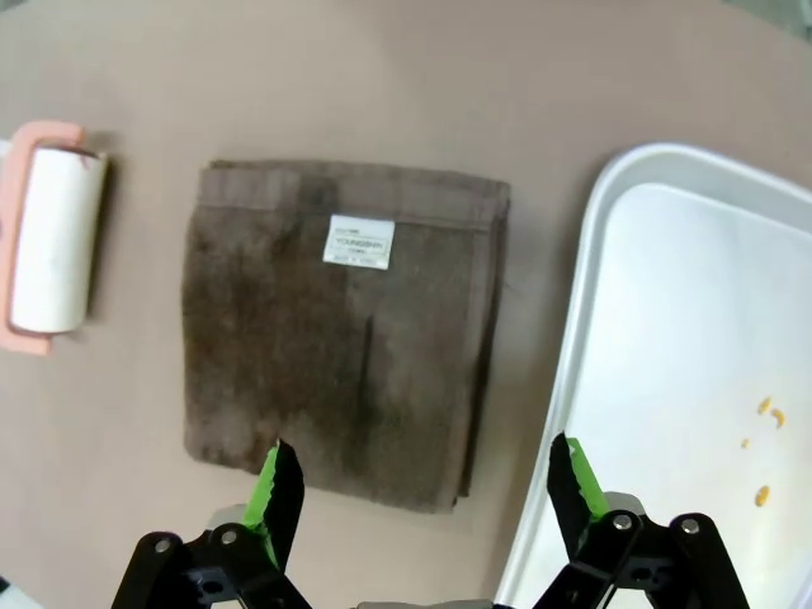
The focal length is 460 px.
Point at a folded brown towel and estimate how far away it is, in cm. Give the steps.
Location: (344, 344)
Edges: (312, 486), (358, 164)
Span in pixels = √((358 - 312)² + (486 - 164)²) = 325 px
True span ≈ 16.8 cm
Distance = focal length × true span / span in pixels = 460 × 16.8 / 325 = 23.8 cm
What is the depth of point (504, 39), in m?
0.212
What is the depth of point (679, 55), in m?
0.199
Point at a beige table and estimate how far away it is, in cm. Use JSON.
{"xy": [382, 89], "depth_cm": 22.2}
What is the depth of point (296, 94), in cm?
22.8
